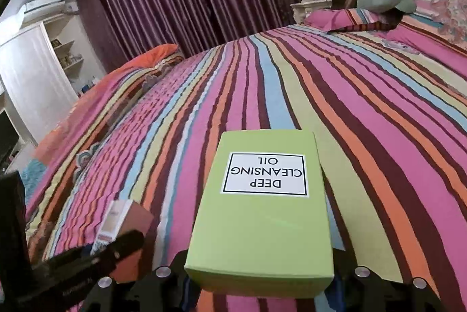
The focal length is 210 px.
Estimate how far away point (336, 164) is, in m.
0.202
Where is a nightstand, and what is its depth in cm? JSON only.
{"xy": [310, 6], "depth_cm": 111.0}
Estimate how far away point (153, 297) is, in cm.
5.9
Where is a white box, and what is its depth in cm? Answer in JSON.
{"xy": [116, 223], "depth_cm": 15.3}
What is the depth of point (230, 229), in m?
0.082
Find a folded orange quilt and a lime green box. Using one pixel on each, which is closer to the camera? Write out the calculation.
Folded orange quilt: at (148, 57), depth ≈ 96.1 cm
Lime green box: at (263, 213), depth ≈ 8.6 cm
Comparison: 8.6 < 96.1
Answer: lime green box
